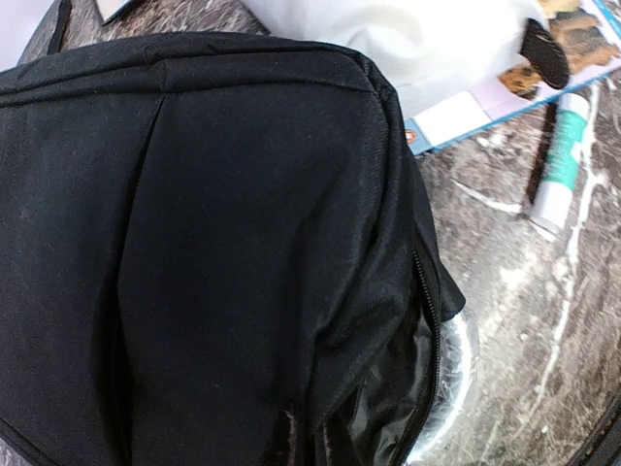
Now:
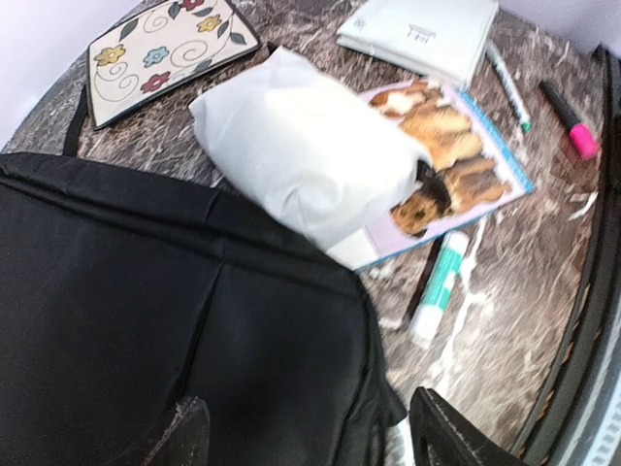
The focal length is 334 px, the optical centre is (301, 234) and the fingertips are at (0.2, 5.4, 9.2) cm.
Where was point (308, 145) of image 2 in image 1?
out of view
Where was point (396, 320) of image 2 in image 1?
[514, 203]
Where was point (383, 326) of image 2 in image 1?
[500, 210]
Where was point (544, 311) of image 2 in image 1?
out of view
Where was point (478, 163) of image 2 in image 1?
[580, 19]
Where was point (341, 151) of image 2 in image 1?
out of view
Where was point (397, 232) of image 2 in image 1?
[504, 91]
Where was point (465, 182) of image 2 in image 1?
[570, 38]
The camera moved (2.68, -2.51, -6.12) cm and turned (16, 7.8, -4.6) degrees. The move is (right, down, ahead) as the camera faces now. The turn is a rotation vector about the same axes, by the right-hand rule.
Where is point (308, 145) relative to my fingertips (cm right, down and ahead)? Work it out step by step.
Same point in image 1: out of view, so can't triangulate
Estimated depth: about 20.7 cm
Right of the camera: about 0.4 cm
Down from the camera: about -5.7 cm
Offset = (right, down, depth) - fingertips = (0.4, -5.7, 20.7) - (0.2, 5.4, 9.2) = (0.2, -11.1, 11.5) cm
Between the fingers? no
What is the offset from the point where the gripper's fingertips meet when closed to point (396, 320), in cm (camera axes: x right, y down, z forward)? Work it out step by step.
Same point in image 1: (514, 203)
Lens distortion: too large to triangulate
Estimated depth: about 23.5 cm
Right of the camera: about 7.0 cm
Down from the camera: about 6.4 cm
Offset = (right, down, depth) - fingertips = (7.0, 6.4, 23.5) - (0.2, 5.4, 9.2) = (6.8, 1.0, 14.3) cm
Between the fingers? no
